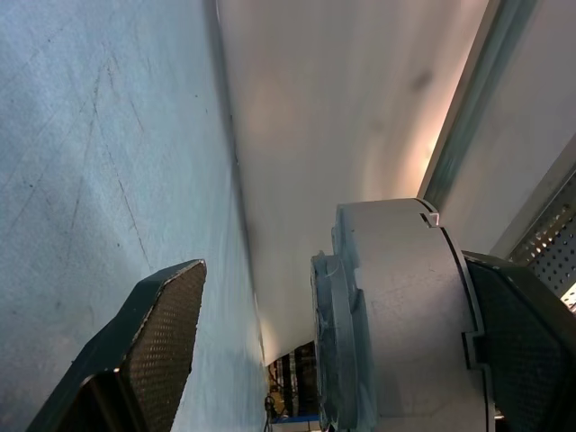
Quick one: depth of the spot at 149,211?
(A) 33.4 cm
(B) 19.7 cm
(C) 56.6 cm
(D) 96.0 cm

B

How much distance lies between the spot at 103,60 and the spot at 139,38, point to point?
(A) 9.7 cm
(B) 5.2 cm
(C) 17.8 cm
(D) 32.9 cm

B

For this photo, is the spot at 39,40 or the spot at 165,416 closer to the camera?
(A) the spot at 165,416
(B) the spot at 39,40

A

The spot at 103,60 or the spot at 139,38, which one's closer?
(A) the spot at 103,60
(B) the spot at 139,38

A

